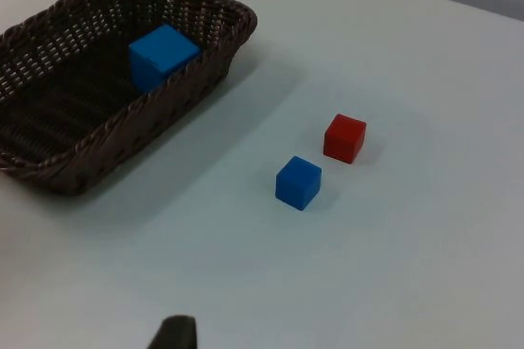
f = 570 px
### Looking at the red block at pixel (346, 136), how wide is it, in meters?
0.036 meters, roughly.

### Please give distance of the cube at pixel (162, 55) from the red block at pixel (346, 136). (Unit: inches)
Straight line: 7.3 inches.

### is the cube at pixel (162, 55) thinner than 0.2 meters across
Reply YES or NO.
YES

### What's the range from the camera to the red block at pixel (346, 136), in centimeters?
About 51.7 centimeters.

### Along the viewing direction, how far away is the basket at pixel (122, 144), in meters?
Around 0.503 meters.

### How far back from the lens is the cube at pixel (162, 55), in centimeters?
Approximately 54.0 centimeters.

